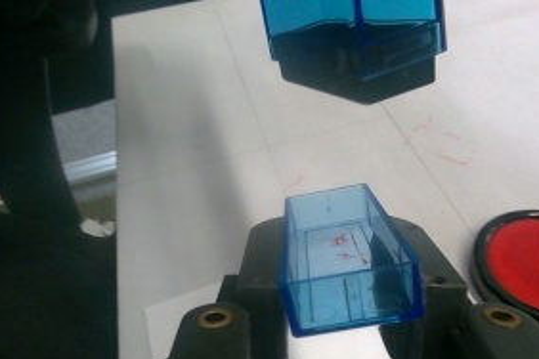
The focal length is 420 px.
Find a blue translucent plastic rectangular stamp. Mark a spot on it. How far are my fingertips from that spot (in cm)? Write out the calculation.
Where the fingertips would meet: at (328, 252), depth ≈ 11.2 cm
Blue translucent plastic rectangular stamp: at (333, 285), depth ≈ 7.5 cm
Forward = object depth − fingertip depth = 7.5 − 11.2 = -3.7 cm
Right of the fingertips ≈ -0.2 cm
Down from the fingertips ≈ 0.4 cm
Distance = √(forward² + right² + down²) = √((-3.7)² + (-0.2)² + 0.4²) = 3.7 cm
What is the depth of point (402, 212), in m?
0.246
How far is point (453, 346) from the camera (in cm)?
7.5
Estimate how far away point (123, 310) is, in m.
0.223
